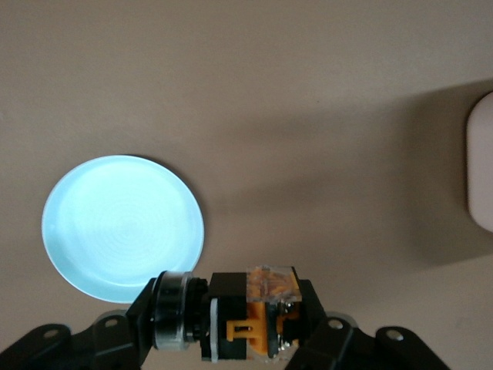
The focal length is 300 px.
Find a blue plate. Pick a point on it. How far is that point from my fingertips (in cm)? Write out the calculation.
Where the fingertips would meet: pixel (230, 301), depth ≈ 16.4 cm
Blue plate: pixel (122, 223), depth ≈ 36.5 cm
Forward = object depth - fingertip depth = 36.5 - 16.4 = 20.1 cm
Right of the fingertips ≈ -14.5 cm
Down from the fingertips ≈ -2.0 cm
Total distance = sqrt(forward^2 + right^2 + down^2) = sqrt(20.1^2 + (-14.5)^2 + (-2.0)^2) = 24.9 cm
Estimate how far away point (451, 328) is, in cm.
47.4
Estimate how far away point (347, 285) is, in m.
0.432
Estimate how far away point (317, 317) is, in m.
0.119
